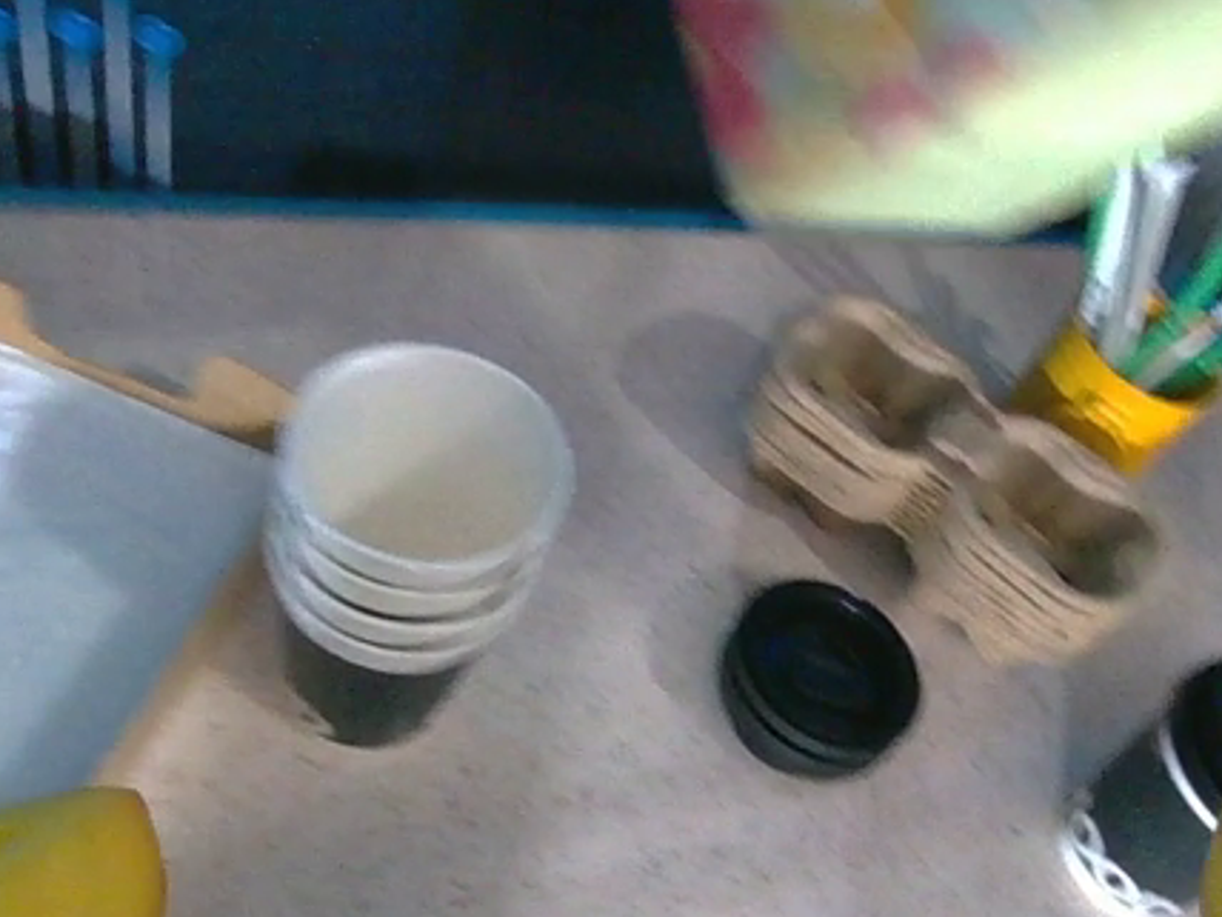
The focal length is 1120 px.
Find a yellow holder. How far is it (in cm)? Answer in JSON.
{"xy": [1072, 389], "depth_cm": 60.2}
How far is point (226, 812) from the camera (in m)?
0.41
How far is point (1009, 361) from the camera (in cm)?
75.4
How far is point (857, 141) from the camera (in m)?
0.24
